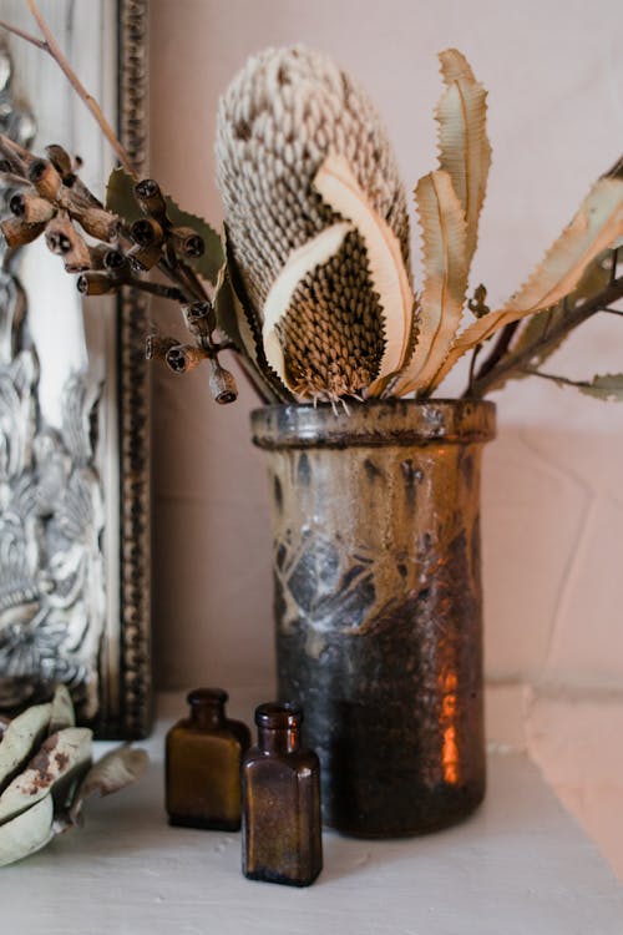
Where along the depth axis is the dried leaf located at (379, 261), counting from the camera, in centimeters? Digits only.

49.7

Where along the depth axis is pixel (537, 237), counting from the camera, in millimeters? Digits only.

714

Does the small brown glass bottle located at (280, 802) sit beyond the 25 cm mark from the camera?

Yes

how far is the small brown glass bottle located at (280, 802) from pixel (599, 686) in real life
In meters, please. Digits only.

0.262

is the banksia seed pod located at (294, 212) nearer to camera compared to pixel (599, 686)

Yes

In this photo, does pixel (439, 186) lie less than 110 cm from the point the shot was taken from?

Yes

